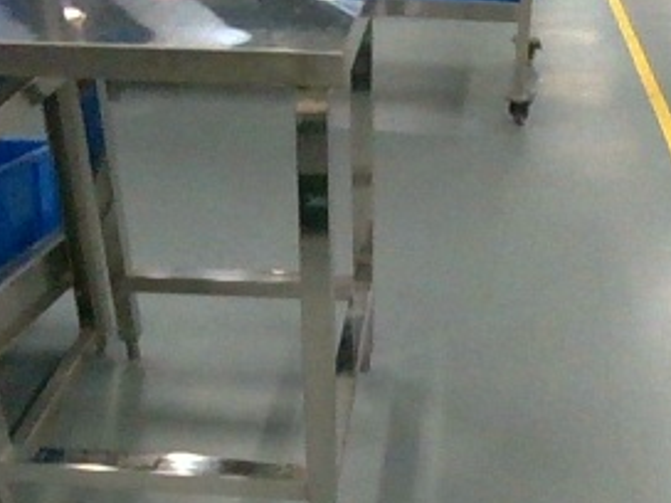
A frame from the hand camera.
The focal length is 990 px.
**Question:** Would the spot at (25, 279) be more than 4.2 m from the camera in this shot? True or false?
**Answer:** false

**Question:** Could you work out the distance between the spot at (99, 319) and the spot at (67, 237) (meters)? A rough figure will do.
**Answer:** 0.18 m

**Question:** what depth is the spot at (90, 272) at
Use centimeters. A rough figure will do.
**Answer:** 193 cm

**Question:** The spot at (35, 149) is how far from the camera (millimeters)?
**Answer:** 1982 mm

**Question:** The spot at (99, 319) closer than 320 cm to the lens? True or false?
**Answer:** true

